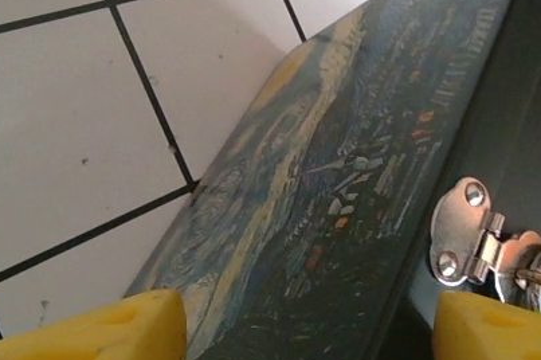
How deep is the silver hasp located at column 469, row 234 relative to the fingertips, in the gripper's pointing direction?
2.3 centimeters

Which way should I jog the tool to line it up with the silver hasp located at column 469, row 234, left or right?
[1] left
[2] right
[2] right

